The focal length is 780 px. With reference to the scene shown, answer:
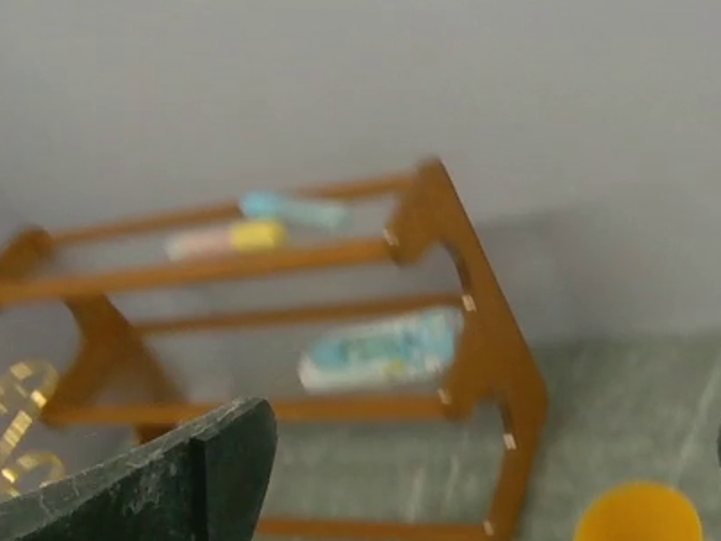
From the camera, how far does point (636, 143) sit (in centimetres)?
64.8

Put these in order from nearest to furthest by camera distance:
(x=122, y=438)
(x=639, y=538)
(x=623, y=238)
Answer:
(x=639, y=538)
(x=623, y=238)
(x=122, y=438)

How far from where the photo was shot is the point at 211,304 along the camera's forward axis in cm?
91.5

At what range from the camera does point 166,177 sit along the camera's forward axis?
906 mm

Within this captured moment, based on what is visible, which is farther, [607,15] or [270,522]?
[270,522]

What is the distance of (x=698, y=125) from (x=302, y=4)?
351 millimetres

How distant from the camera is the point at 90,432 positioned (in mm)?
1053

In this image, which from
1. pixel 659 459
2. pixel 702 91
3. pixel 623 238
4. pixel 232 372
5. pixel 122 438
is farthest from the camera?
pixel 122 438

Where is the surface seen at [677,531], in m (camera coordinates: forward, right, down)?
(0.452, 0.198, 0.165)

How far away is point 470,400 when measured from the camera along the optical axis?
63.2 cm

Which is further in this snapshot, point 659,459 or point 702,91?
point 659,459

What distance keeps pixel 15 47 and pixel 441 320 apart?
0.507 metres

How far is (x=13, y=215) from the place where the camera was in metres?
1.027

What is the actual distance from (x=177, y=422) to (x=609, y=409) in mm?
416

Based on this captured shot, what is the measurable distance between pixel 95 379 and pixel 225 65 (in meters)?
0.373

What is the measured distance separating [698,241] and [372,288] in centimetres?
32.6

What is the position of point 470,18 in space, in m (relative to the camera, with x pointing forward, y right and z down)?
(0.638, 0.091, -0.204)

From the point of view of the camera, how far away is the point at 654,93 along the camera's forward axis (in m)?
0.612

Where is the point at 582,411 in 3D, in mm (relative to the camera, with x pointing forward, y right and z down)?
(747, 222, 142)

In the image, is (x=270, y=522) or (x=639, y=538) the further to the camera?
(x=270, y=522)

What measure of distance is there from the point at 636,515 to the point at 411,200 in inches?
10.93

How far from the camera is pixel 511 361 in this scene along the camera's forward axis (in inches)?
27.83

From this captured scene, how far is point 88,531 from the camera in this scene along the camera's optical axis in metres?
0.094
